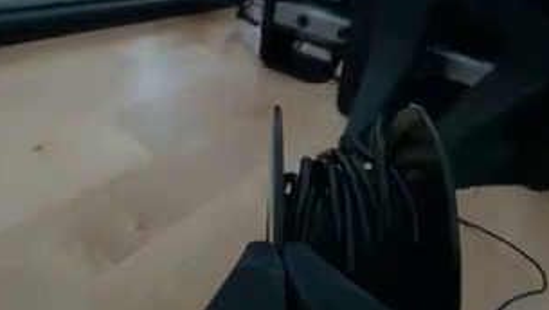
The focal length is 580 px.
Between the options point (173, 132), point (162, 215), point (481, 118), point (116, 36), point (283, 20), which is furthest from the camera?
point (116, 36)

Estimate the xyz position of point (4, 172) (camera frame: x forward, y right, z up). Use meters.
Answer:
(0.277, -0.133, -0.008)

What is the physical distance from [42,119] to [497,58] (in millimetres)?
238

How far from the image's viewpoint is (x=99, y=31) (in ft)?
1.450

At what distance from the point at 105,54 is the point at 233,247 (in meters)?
0.190

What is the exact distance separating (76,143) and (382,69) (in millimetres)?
190

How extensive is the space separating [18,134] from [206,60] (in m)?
0.208

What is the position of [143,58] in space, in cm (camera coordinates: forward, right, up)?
(43.8, -10.0, 7.3)

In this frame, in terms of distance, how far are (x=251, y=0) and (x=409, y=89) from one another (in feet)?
1.326

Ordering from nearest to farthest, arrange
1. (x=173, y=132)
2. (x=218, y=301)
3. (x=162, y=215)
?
(x=218, y=301)
(x=162, y=215)
(x=173, y=132)

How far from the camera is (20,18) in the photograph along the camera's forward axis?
0.370 metres

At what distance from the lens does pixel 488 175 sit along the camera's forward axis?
0.639 feet

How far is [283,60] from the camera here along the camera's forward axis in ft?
0.902

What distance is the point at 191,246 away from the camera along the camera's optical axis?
29.6cm

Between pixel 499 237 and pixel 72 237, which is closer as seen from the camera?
pixel 72 237

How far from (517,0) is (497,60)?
24 millimetres

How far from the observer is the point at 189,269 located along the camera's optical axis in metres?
0.282

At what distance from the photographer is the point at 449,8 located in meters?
0.226

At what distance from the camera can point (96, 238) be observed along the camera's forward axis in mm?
269

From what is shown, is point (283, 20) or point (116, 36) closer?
point (283, 20)

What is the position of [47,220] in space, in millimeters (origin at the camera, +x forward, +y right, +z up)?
(265, -106, -31)

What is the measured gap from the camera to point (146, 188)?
316 mm

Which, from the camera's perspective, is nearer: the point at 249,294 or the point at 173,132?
the point at 249,294
